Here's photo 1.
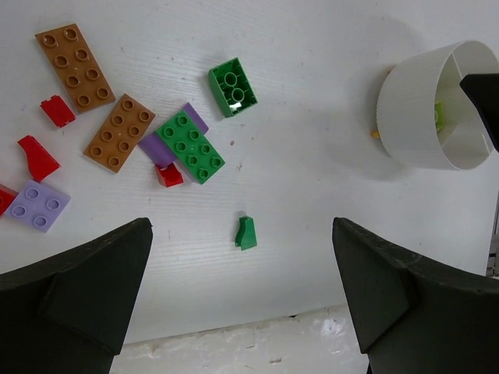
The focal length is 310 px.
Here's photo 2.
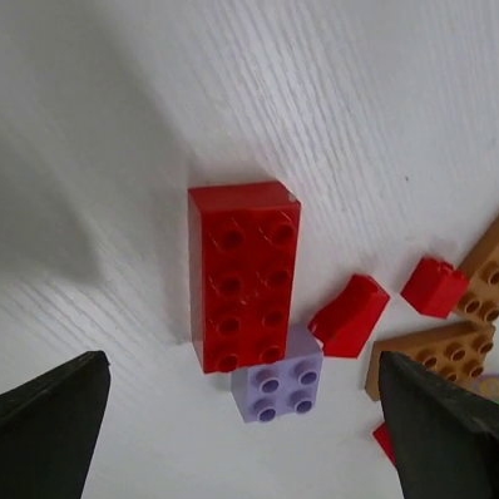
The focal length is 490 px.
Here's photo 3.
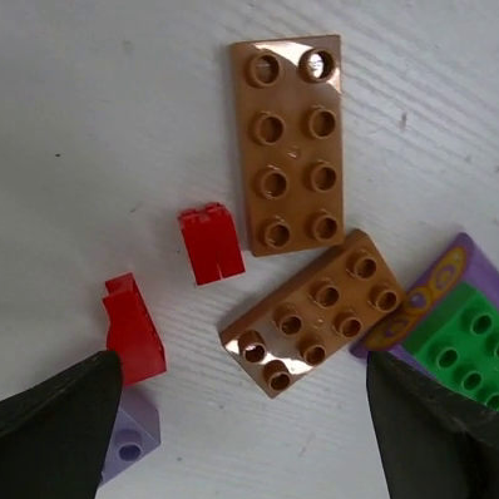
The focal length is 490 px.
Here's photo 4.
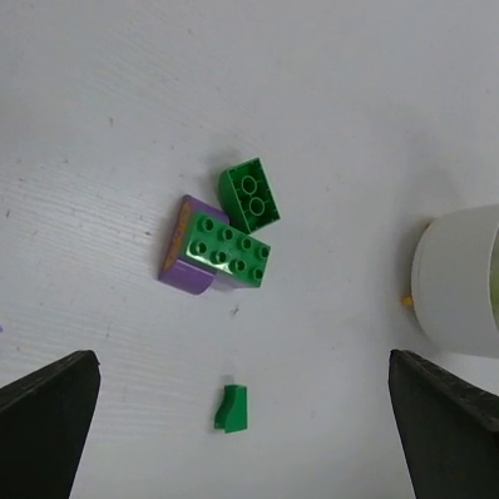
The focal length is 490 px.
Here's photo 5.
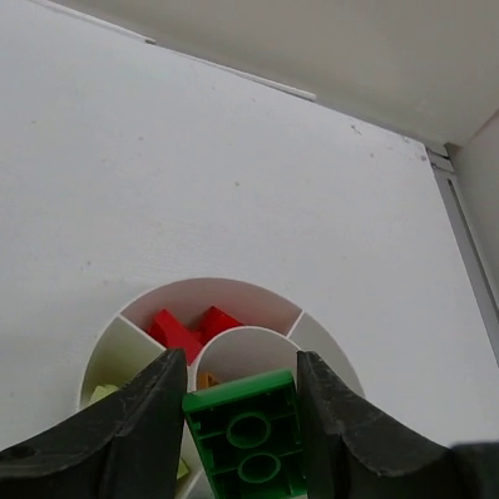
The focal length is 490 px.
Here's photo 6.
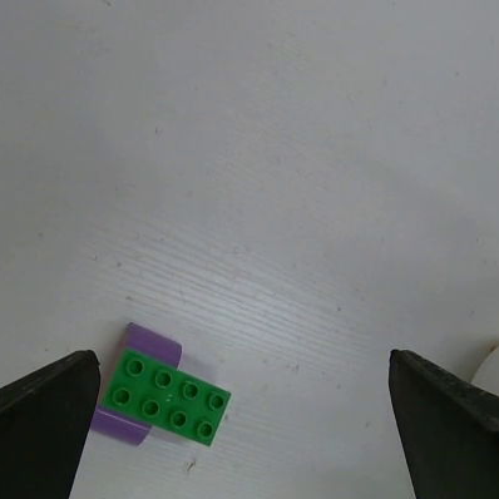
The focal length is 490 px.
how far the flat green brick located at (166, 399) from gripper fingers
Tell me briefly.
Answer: Approximately 4.7 inches.
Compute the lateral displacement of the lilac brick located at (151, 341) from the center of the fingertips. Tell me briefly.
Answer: That's 2.1 inches left.
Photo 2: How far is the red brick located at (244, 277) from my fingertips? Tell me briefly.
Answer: 1.0 inches.
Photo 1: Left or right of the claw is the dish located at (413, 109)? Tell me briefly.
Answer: Pretty sure it's right.
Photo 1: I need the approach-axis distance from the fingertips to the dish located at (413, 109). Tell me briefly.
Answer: That'd be 8.0 inches.
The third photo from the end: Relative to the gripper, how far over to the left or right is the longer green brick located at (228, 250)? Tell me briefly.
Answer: That's 0.5 inches left.
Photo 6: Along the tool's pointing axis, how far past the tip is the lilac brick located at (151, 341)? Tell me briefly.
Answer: It's 2.9 inches.
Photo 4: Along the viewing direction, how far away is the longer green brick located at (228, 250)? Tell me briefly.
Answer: That's 13.0 inches.
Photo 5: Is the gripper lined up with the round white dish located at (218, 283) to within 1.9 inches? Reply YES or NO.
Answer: NO
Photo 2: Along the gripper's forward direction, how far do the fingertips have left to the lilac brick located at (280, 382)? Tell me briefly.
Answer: About 0.5 inches, forward only.
